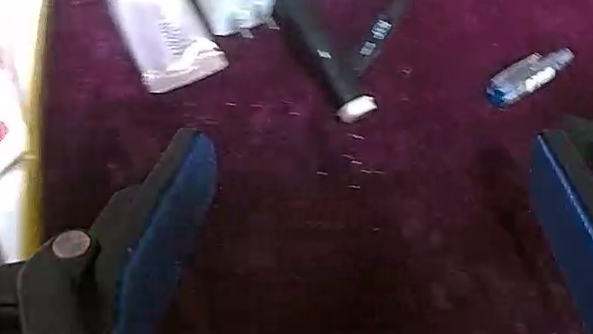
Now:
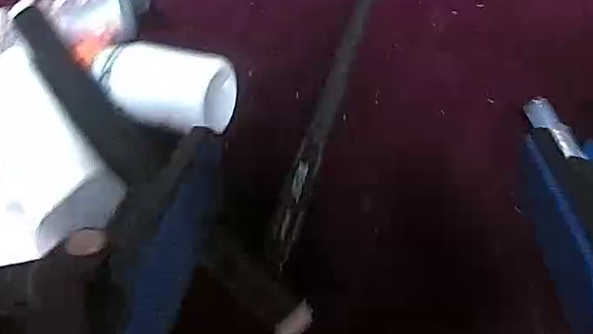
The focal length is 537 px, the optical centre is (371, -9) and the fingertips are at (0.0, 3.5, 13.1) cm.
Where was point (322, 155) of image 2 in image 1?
[390, 29]
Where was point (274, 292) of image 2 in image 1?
[355, 80]
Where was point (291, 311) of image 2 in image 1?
[360, 97]
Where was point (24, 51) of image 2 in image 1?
out of view
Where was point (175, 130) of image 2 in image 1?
out of view
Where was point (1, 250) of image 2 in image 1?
[142, 0]
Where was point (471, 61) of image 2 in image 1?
[488, 24]
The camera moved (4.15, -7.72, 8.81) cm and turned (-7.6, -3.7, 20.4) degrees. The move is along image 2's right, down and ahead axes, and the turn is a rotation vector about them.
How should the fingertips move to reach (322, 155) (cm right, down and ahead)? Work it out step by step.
Same point in image 1: (390, 29)
Lens distortion: small
With the camera's turn undone = (390, 29) rotated by (7.6, 3.7, -20.4) degrees = (424, -56)
Shift in y = -56 - 155 = -211 px
Pixels from centre = -56 - (-9) = -47 px
Depth = (focal length * move down - pixels from centre * move ahead) / shift = (537 * (-7.72) - (-47) * 8.81) / (-211) = (-4145.64 - (-414.07)) / (-211) = -3731.57 / (-211) = 17.7 cm
Right of the camera ≈ -1.7 cm
Down from the camera ≈ 5.6 cm
Offset = (right, down, depth) - fingertips = (-1.7, 5.6, 17.7) - (0.0, 3.5, 13.1) = (-1.7, 2.1, 4.6) cm
Is that point where the fingertips would close? no
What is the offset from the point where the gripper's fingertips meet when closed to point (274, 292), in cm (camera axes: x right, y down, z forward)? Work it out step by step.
Same point in image 1: (355, 80)
Lens distortion: too large to triangulate
Depth ≈ 13.4 cm
Right of the camera ≈ -2.8 cm
Down from the camera ≈ 8.6 cm
Offset = (right, down, depth) - fingertips = (-2.8, 8.6, 13.4) - (0.0, 3.5, 13.1) = (-2.8, 5.1, 0.3) cm
Is that point where the fingertips would close? no
